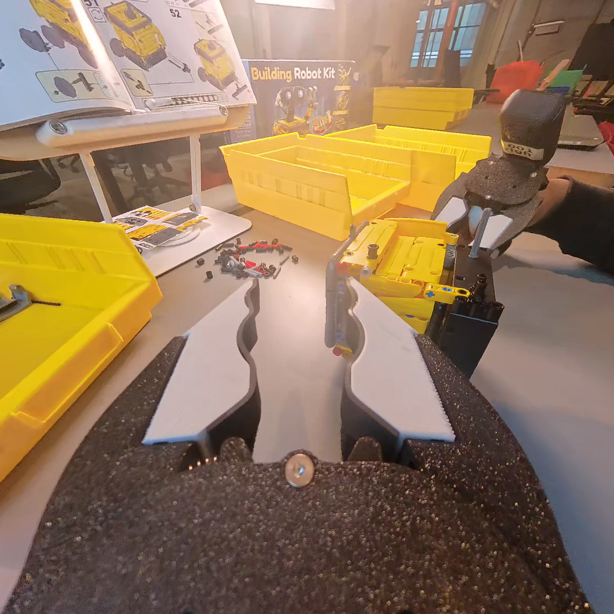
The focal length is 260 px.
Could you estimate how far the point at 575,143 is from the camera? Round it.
0.62 meters
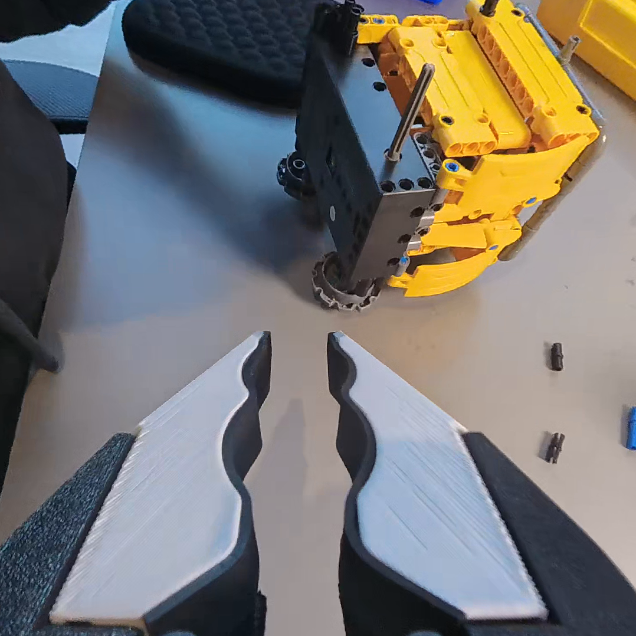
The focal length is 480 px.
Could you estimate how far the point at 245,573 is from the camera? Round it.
0.07 meters
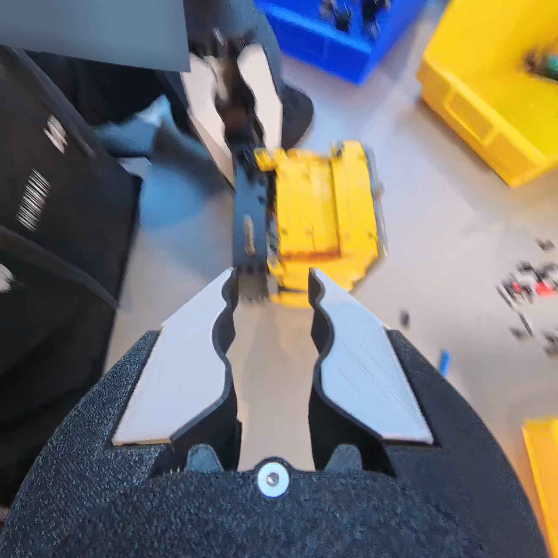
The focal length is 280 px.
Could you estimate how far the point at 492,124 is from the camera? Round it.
0.33 meters
